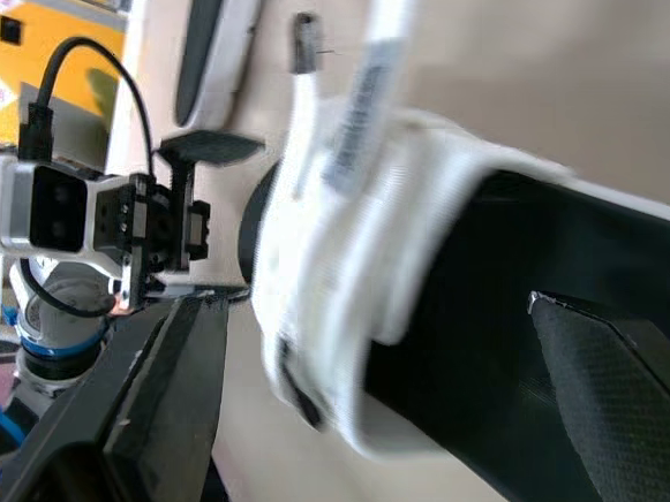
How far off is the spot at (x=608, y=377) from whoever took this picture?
About 7.4 cm from the camera.
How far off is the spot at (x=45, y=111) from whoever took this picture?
About 22.5 cm from the camera.
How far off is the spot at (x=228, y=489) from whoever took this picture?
About 30.2 cm from the camera.
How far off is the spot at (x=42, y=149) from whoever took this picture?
About 22.2 cm from the camera.
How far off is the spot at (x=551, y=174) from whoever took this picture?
About 11.2 cm from the camera.
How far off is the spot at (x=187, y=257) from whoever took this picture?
About 26.7 cm from the camera.
